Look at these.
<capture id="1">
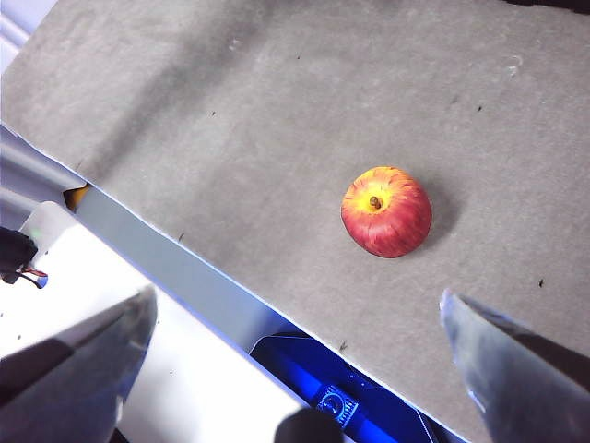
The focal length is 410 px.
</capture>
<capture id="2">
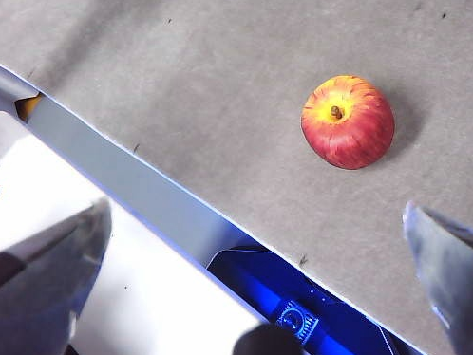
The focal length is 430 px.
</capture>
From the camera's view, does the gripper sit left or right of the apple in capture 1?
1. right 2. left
2. left
